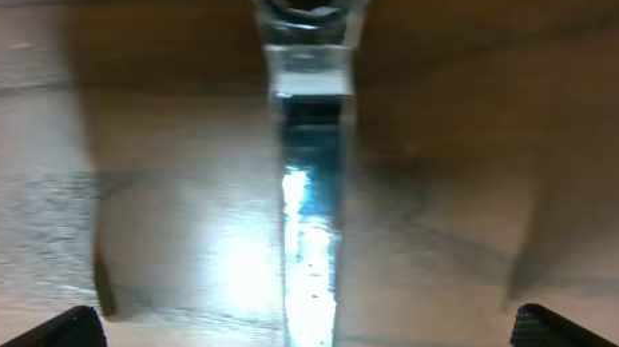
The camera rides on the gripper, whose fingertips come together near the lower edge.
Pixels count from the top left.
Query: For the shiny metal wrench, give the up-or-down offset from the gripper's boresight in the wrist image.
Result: 2.5 inches up
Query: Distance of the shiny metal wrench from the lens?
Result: 2.8 inches
